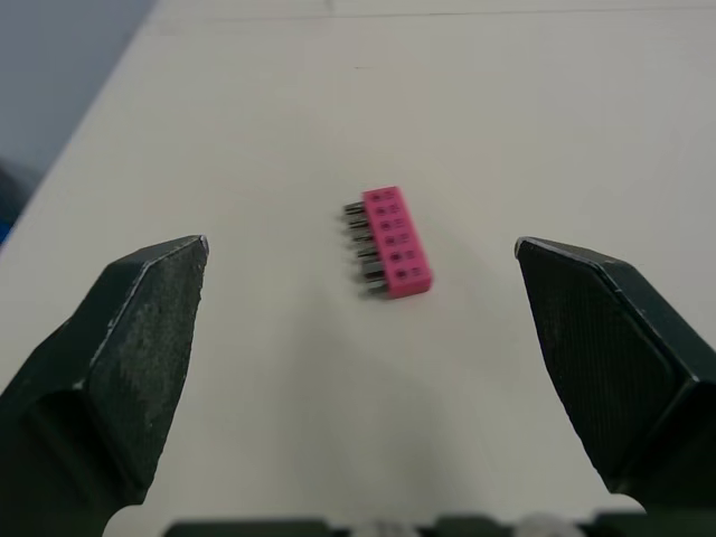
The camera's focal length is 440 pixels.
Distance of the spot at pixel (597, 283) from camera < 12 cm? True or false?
True.
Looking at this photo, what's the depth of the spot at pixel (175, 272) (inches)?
Close to 3.2 in.
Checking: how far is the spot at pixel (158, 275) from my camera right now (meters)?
Depth: 0.073 m.
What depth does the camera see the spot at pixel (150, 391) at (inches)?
I'd estimate 2.7 in.
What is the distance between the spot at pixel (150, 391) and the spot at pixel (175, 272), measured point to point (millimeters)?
approx 22 mm
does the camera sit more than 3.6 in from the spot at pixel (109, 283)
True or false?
False.
